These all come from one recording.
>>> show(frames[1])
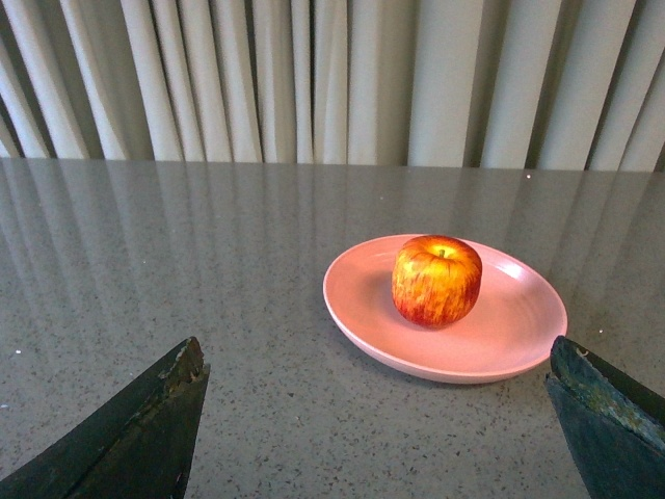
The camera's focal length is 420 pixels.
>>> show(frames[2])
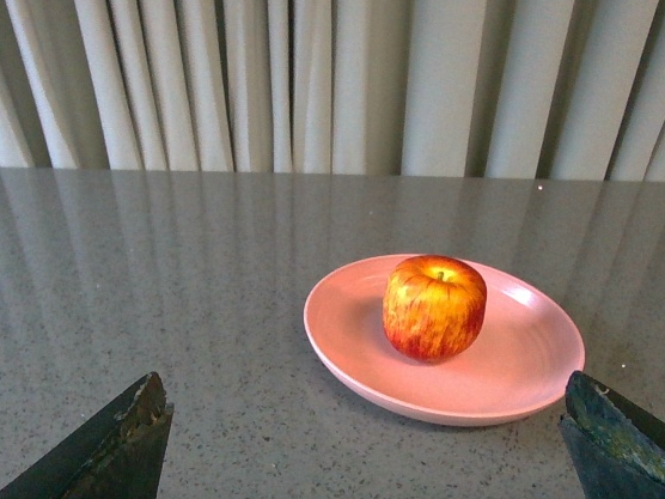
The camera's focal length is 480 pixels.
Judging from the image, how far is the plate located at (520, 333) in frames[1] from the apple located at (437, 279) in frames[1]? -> 93 mm
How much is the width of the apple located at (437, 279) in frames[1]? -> 66 mm
